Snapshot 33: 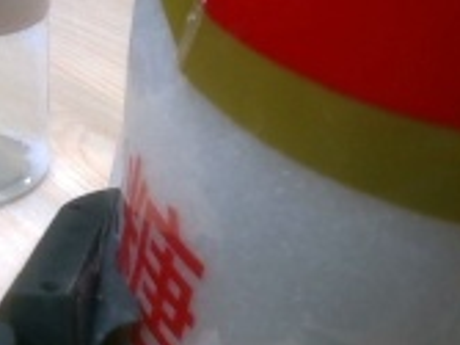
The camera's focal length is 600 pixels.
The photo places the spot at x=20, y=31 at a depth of 8.7 in.
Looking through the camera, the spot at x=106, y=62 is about 15.6 in away.
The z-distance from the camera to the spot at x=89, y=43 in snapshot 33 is 16.5 in.
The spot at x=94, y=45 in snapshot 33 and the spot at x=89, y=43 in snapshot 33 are 0.2 in apart.
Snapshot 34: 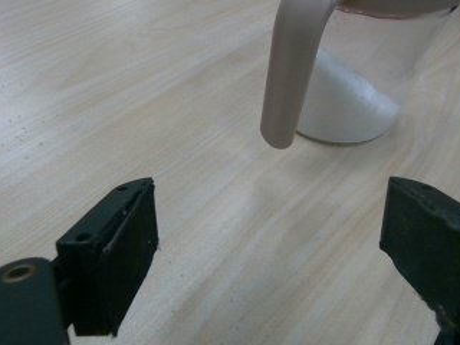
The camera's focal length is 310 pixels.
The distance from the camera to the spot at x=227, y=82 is 8.5 in.
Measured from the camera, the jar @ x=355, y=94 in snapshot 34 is 5.9 in away.
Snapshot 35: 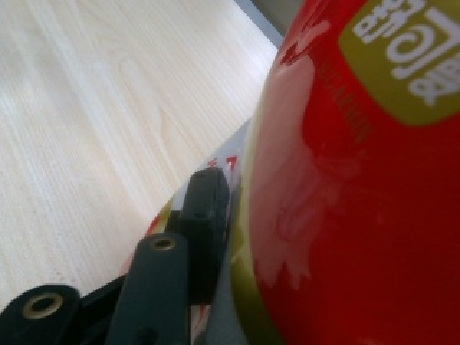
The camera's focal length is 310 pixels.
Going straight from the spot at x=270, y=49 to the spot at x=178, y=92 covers 11.5 in.
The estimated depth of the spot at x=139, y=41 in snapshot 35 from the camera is 13.3 in.
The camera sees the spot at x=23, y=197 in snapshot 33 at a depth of 10.1 in.
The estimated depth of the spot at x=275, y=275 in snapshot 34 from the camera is 5.4 in.
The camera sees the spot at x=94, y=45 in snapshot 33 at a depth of 16.4 in.
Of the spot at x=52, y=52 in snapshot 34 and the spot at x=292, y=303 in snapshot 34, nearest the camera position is the spot at x=292, y=303 in snapshot 34.
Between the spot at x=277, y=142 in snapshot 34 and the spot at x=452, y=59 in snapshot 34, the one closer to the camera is the spot at x=277, y=142 in snapshot 34.
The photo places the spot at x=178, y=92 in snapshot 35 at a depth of 12.4 in.
